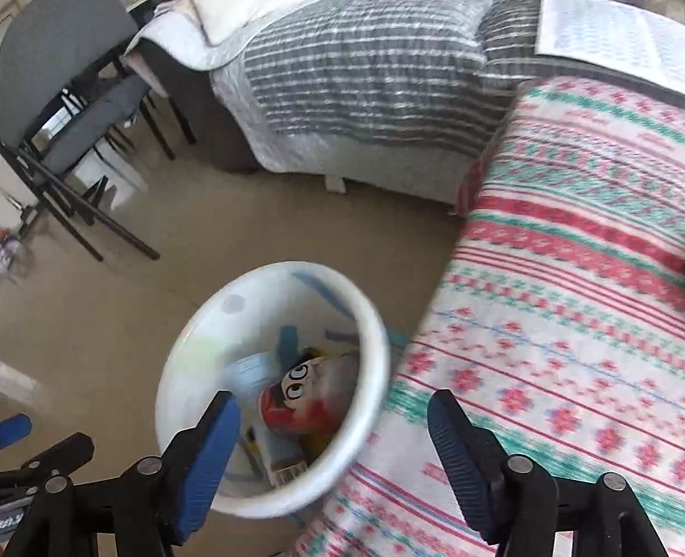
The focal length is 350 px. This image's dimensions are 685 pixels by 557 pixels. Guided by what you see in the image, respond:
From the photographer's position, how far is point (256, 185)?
89.2 cm

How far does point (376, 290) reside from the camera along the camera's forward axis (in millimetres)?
592

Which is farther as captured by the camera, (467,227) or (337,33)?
(337,33)

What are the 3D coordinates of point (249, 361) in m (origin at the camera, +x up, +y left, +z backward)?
(-0.068, 0.077, -0.277)

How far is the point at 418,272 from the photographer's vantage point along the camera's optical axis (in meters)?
0.583

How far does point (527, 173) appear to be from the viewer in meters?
0.226

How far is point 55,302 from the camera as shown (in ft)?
3.360

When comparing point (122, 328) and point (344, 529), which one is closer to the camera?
point (344, 529)

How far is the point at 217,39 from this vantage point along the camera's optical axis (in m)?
0.563

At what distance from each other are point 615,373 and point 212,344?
0.298 meters

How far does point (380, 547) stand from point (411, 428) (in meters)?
0.063

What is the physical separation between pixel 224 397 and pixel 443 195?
532 mm

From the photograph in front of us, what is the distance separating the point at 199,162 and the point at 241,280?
1.036 m

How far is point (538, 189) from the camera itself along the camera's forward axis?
213 mm

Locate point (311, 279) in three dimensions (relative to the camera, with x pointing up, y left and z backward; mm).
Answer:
(0, 23, -255)

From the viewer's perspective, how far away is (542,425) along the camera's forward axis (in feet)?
0.449

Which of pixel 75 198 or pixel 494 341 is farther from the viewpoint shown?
pixel 75 198

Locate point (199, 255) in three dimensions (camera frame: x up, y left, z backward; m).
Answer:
(0.060, 0.354, -0.815)

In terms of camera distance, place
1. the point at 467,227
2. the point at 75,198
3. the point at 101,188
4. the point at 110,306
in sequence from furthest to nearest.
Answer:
the point at 101,188, the point at 110,306, the point at 75,198, the point at 467,227

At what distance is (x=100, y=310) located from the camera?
2.824 feet

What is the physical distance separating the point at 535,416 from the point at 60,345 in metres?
1.257

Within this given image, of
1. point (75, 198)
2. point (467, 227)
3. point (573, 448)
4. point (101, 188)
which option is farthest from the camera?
point (101, 188)

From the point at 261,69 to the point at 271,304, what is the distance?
1.504 feet
